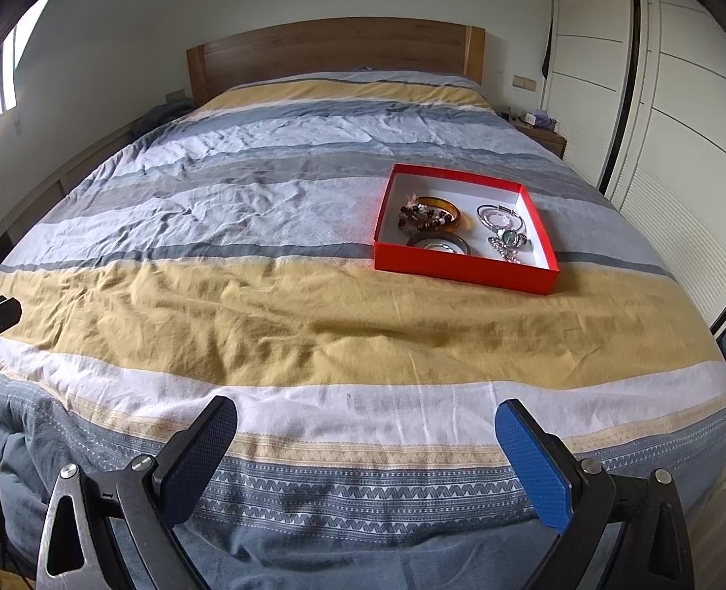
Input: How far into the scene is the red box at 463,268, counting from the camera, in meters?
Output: 0.299 m
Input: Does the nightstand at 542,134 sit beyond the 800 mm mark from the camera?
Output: yes
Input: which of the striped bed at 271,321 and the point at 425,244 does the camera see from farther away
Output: the point at 425,244
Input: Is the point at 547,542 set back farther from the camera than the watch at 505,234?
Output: no
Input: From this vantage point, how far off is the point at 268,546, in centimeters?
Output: 13.9 cm
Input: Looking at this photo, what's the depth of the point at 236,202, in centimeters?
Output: 44.6 cm
